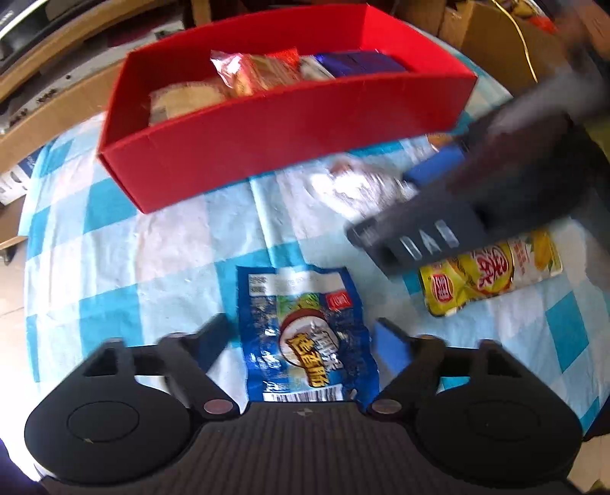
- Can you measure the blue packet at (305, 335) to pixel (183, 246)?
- 9.8 centimeters
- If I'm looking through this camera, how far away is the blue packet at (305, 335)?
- 13.7 centimeters
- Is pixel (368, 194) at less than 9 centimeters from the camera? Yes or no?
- no
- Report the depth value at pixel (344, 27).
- 25.4 centimeters
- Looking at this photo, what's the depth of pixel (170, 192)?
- 17.5 centimeters
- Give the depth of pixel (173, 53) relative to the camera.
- 21.6 centimeters
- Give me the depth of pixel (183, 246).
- 17.4 centimeters
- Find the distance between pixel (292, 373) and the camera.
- 13.0 centimeters
